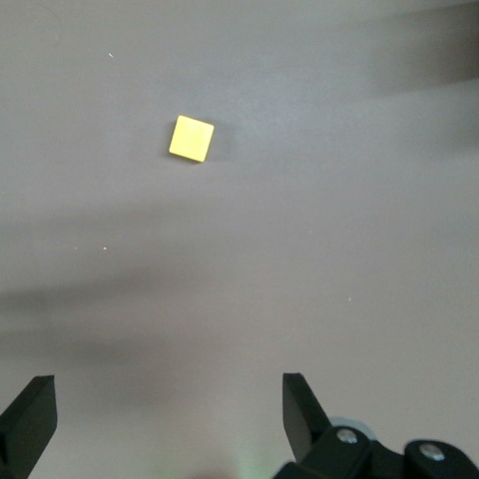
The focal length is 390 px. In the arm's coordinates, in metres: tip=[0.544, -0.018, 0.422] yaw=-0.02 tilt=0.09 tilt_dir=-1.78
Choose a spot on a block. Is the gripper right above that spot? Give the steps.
Block: pixel (191, 138)
Going straight down, the gripper lands at: (189, 222)
Error right in the picture ≈ 0.005 m
Error up in the picture ≈ 0.121 m
Picture right, in the arm's axes = (cos(yaw), sin(yaw)) = (cos(-0.02), sin(-0.02)) = (1.000, -0.020)
Picture up, in the arm's axes = (-sin(yaw), cos(yaw)) = (0.020, 1.000)
Move = error right × picture right + error up × picture up = 0.005 × (1.000, -0.020) + 0.121 × (0.020, 1.000) = (0.007, 0.121) m
New position = tip + move = (0.544, -0.018) + (0.007, 0.121) = (0.551, 0.103) m
Length of the move = √(0.007² + 0.121²) = 0.121 m
Lined up (within 0.02 m)? 0.121 ≥ 0.02, so no
